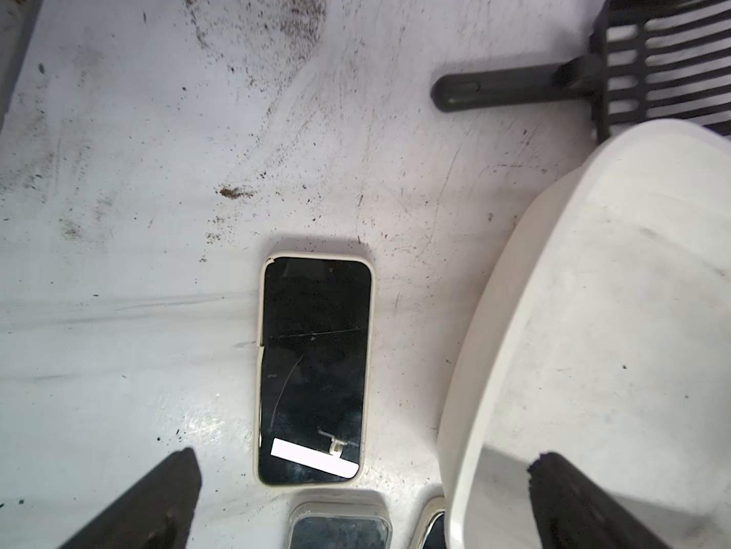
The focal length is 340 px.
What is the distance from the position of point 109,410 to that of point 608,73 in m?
0.387

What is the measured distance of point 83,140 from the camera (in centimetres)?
20.6

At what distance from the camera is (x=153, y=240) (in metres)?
0.217

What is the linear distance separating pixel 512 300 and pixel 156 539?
0.170 metres

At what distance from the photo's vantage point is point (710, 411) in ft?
1.007

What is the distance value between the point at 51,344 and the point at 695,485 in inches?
20.71

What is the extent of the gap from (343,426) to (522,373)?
0.142 m

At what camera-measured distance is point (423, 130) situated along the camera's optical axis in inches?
9.34

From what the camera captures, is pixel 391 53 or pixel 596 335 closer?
pixel 391 53

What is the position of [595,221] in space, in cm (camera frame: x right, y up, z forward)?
(17.7, 3.8, 26.4)

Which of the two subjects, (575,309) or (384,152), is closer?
(384,152)

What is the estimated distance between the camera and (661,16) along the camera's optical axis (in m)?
0.251

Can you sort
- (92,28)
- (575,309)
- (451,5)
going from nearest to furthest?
(92,28) → (451,5) → (575,309)

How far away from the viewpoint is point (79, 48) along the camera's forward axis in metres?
0.201

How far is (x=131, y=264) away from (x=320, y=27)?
0.600 feet

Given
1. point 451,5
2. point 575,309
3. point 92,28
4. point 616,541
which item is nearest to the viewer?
point 616,541

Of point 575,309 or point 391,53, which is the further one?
point 575,309

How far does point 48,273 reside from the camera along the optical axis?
0.210 meters

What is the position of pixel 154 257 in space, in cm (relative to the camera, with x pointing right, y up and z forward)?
(-13.2, 1.0, 21.8)

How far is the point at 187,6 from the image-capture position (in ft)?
0.680

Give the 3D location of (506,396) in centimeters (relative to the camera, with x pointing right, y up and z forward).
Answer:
(11.0, -8.9, 26.7)

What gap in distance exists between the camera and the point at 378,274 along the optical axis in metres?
0.242

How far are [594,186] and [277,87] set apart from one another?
7.55 inches
